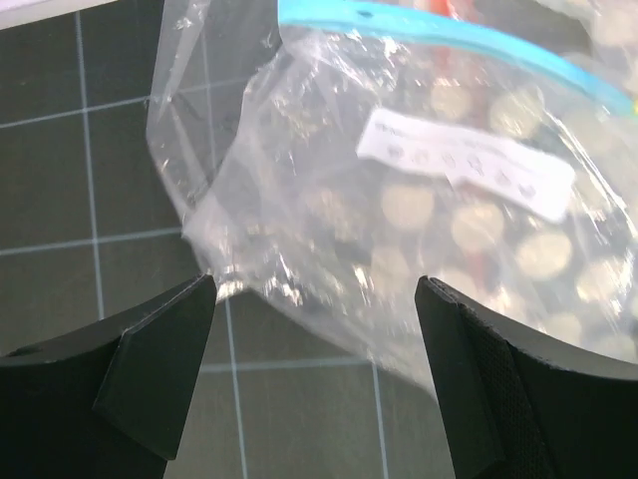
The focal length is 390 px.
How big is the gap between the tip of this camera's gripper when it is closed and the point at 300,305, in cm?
13.4

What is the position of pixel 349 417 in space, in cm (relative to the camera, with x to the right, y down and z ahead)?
(2.0, 12.6, 27.5)

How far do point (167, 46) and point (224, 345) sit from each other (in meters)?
0.231

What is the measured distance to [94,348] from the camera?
73 millimetres

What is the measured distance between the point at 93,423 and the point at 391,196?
0.645 feet

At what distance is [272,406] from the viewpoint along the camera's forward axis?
0.284 metres

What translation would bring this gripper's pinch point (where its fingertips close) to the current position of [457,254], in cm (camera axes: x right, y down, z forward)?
(8.2, -0.9, 7.8)

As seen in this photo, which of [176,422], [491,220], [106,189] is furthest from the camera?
[106,189]

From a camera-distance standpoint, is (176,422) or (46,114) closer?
(176,422)

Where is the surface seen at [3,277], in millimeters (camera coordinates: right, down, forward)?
(-266, 33, 325)

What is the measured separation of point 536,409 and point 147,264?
0.290 metres

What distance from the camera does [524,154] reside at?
0.224 metres

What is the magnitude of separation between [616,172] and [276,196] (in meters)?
0.204

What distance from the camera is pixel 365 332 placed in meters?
0.271

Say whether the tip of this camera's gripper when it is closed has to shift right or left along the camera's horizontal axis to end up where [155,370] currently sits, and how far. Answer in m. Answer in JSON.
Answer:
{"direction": "left", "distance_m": 0.039}

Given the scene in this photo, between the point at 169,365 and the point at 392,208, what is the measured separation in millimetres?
164

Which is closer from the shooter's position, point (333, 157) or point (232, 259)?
point (333, 157)

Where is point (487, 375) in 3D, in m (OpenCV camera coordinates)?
(0.039, 0.032, 0.090)

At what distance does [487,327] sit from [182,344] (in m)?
0.086

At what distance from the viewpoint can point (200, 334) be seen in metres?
0.134

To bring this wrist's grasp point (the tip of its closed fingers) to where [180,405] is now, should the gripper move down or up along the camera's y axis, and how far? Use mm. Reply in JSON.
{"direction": "down", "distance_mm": 33}

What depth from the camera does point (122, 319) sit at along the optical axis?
0.306 ft

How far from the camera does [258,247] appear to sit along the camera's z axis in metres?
0.277

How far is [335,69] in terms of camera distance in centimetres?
24.6

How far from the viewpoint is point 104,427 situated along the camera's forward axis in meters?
0.076

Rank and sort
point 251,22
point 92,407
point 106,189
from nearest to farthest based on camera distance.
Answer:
1. point 92,407
2. point 251,22
3. point 106,189

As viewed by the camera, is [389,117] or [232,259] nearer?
[389,117]
